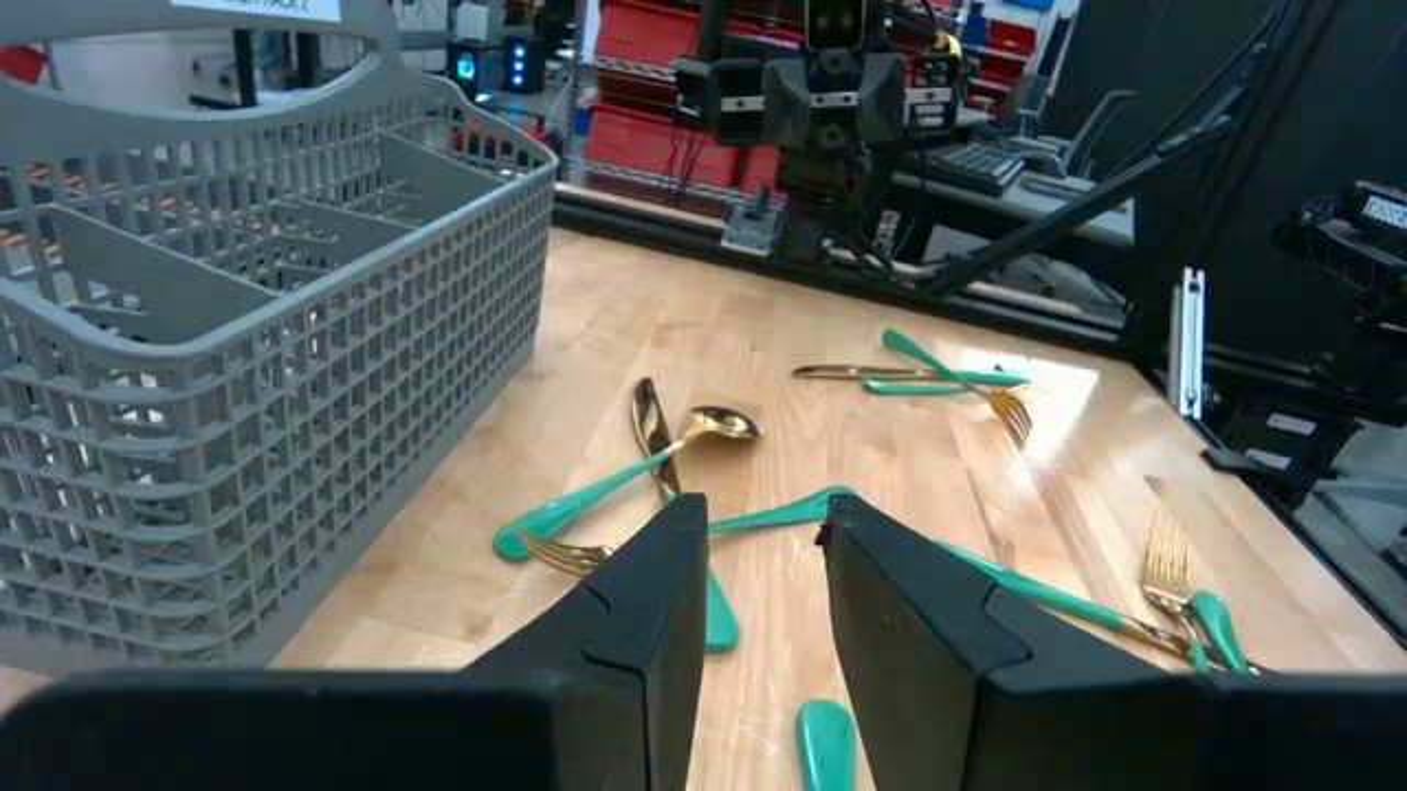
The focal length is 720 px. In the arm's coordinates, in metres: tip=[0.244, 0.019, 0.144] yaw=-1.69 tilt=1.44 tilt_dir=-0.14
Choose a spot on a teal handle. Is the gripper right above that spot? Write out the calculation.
Teal handle: pixel (823, 717)
Spot straight below the gripper: below the image
Error right in the image ≈ 0.063 m
Error up in the image ≈ 0.099 m
Image right, in the arm's axes = (cos(yaw), sin(yaw)) = (cos(-1.69), sin(-1.69)) = (-0.119, -0.993)
Image up, in the arm's axes = (-sin(yaw), cos(yaw)) = (0.993, -0.119)
Move = error right · image right + error up · image up = 0.063 · (-0.119, -0.993) + 0.099 · (0.993, -0.119) = (0.091, -0.074) m
Goal = tip + move = (0.244, 0.019) + (0.091, -0.074) = (0.335, -0.055) m
Length of the move = √(0.091² + (-0.074)²) = 0.117 m
Lined up (within 0.02 m)? 0.117 ≥ 0.02, so no
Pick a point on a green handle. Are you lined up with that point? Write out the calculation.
Green handle: pixel (1210, 607)
Spot straight below the gripper: below the image
Error right in the image ≈ 0.293 m
Error up in the image ≈ 0.200 m
Image right, in the arm's axes = (cos(yaw), sin(yaw)) = (cos(-1.69), sin(-1.69)) = (-0.119, -0.993)
Image up, in the arm's axes = (-sin(yaw), cos(yaw)) = (0.993, -0.119)
Move = error right · image right + error up · image up = 0.293 · (-0.119, -0.993) + 0.200 · (0.993, -0.119) = (0.164, -0.315) m
Goal = tip + move = (0.244, 0.019) + (0.164, -0.315) = (0.408, -0.296) m
Length of the move = √(0.164² + (-0.315)²) = 0.355 m
Lined up (within 0.02 m)? 0.355 ≥ 0.02, so no
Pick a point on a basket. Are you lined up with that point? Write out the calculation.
Basket: pixel (271, 264)
Spot straight below the gripper: below the image
Error right in the image ≈ -0.221 m
Error up in the image ≈ 0.256 m
Image right, in the arm's axes = (cos(yaw), sin(yaw)) = (cos(-1.69), sin(-1.69)) = (-0.119, -0.993)
Image up, in the arm's axes = (-sin(yaw), cos(yaw)) = (0.993, -0.119)
Move = error right · image right + error up · image up = -0.221 · (-0.119, -0.993) + 0.256 · (0.993, -0.119) = (0.281, 0.189) m
Goal = tip + move = (0.244, 0.019) + (0.281, 0.189) = (0.525, 0.208) m
Length of the move = √(0.281² + 0.189²) = 0.339 m
Lined up (within 0.02 m)? 0.339 ≥ 0.02, so no
